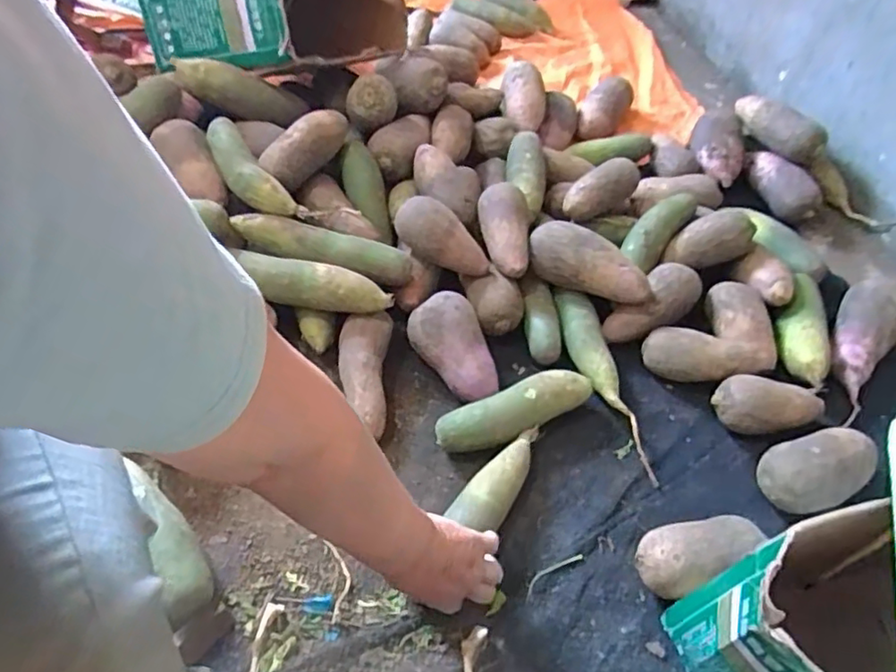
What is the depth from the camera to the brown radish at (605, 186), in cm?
91.3
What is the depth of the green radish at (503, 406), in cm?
73.3
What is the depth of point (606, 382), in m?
0.75
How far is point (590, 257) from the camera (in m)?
0.78
